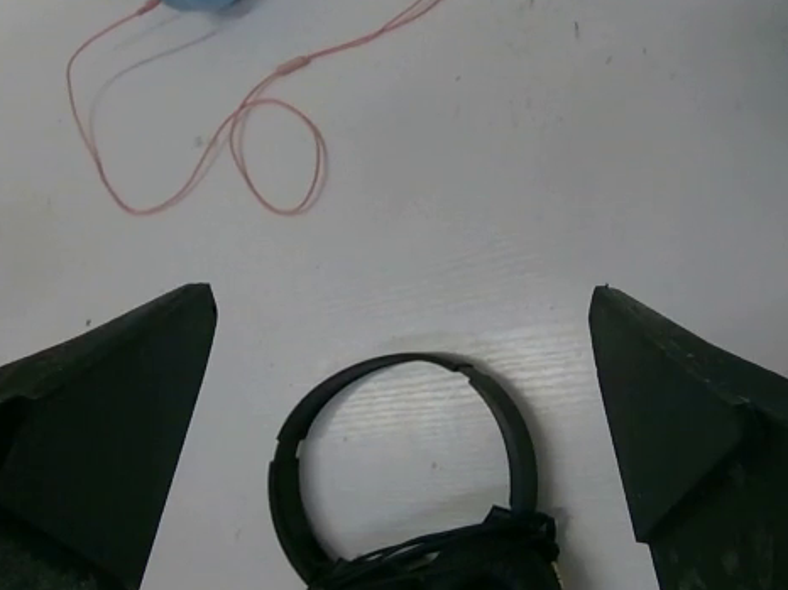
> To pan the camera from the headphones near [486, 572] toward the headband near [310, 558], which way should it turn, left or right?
Left
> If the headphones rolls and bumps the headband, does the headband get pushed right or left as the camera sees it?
Left
